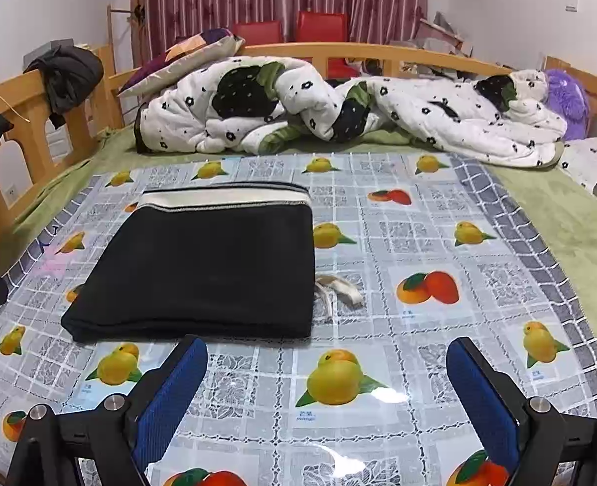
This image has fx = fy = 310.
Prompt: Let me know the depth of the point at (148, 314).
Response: The depth is 30.6 cm.

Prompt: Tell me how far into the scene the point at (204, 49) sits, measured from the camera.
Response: It's roughly 68.5 cm from the lens.

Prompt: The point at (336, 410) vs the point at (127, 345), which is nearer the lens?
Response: The point at (336, 410), it seems.

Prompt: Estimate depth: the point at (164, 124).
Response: Depth: 73.9 cm.

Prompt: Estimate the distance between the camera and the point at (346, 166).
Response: About 64.8 cm.

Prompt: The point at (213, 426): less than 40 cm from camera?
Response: yes

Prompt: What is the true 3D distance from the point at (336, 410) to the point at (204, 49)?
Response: My estimate is 85.8 cm.

